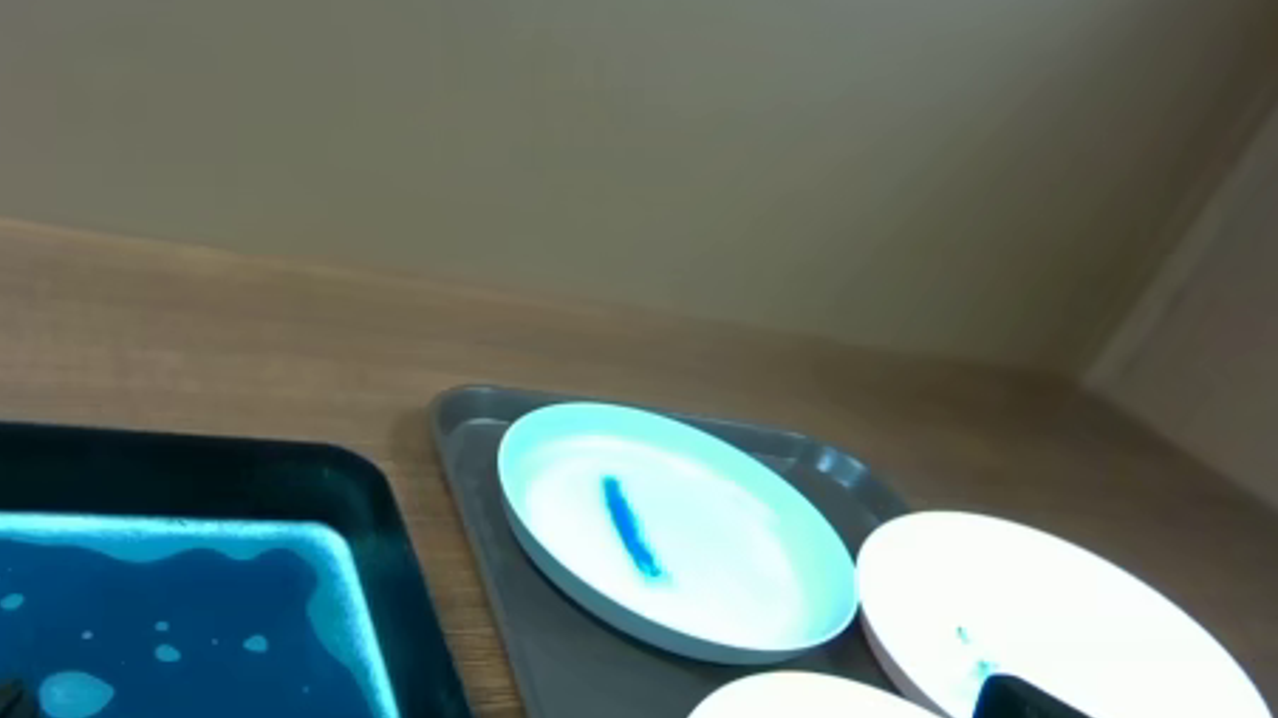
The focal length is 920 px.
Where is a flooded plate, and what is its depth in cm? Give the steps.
Location: (663, 527)
Opposite edges: (499, 450), (845, 623)
Size in pixels = √((845 - 499)² + (623 - 450)²) = 387 px
Physical size ≈ 18.0 cm
Depth = focal length × physical size / size in pixels = 920 × 18.0 / 387 = 42.8 cm
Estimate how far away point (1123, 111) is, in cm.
78.5
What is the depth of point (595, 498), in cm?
46.4
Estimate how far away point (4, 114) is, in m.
0.52
